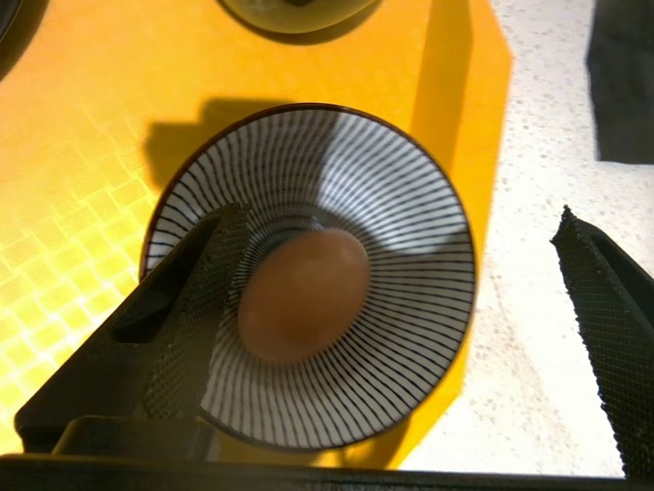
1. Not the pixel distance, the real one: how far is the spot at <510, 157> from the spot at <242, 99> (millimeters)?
153
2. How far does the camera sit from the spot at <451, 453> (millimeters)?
228
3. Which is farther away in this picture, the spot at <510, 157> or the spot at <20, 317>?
spot at <510, 157>
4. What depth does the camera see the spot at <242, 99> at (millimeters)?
195
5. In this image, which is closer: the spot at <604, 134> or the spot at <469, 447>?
spot at <469, 447>
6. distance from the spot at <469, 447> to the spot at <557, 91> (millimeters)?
216
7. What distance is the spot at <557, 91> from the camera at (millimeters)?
260
